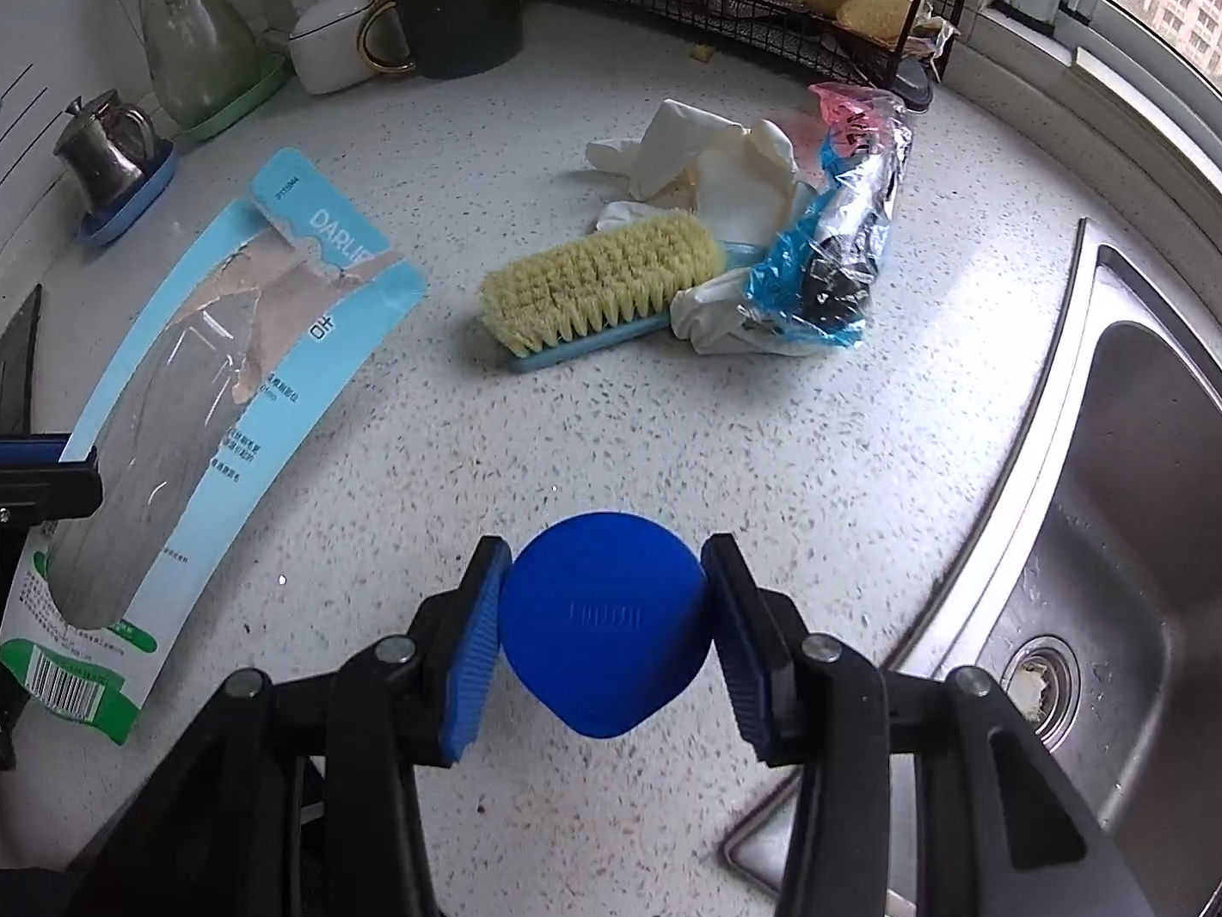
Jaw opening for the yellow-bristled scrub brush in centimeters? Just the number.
4.3
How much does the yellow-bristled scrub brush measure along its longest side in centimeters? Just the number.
9.4
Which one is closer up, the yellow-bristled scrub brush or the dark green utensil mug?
yellow-bristled scrub brush
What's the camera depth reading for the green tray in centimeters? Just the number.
32.2
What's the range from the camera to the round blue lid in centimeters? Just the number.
9.9
